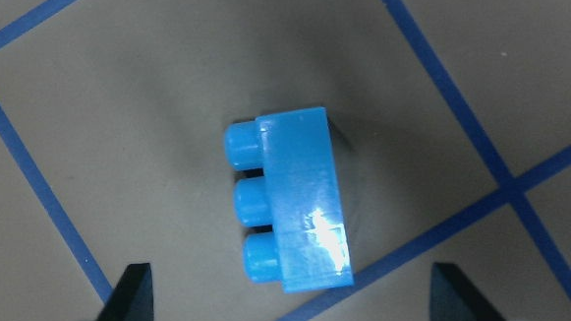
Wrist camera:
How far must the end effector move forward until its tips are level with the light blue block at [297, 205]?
The light blue block at [297, 205]: 6.9 centimetres.
